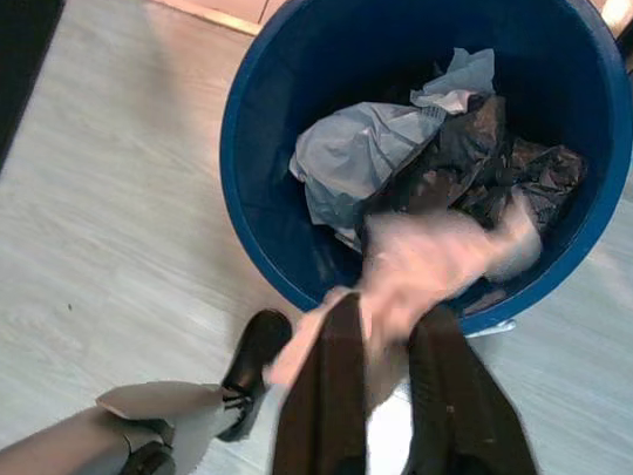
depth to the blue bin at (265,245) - 365 mm.
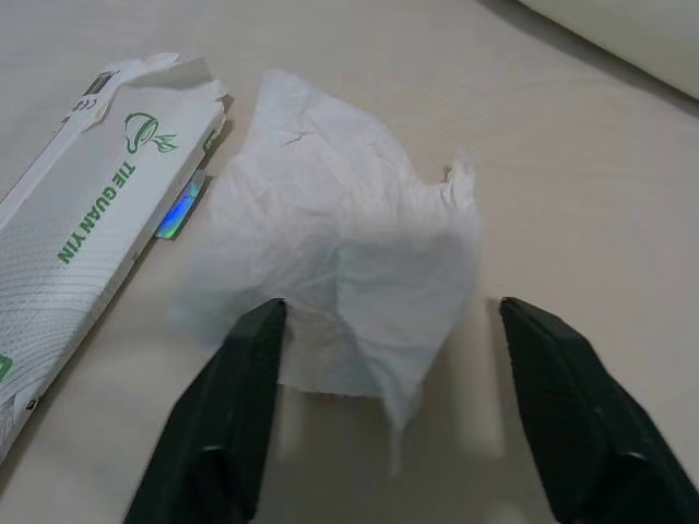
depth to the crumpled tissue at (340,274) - 106 mm.
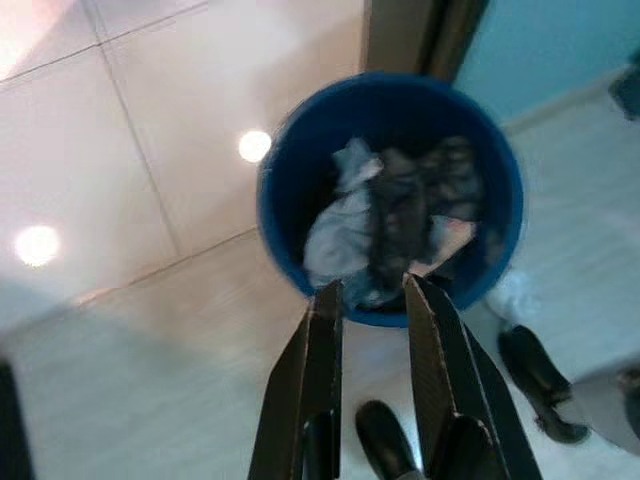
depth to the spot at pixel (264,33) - 809 mm.
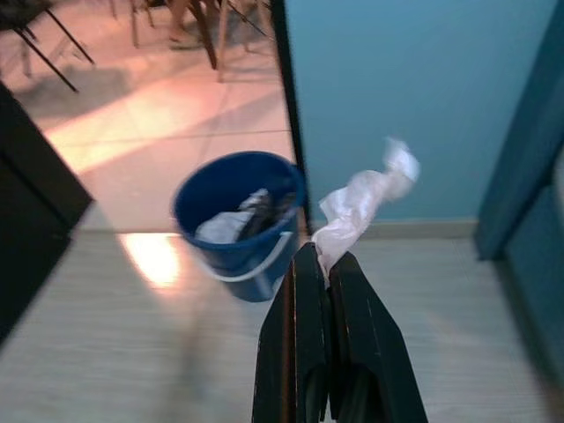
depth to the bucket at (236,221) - 859 mm.
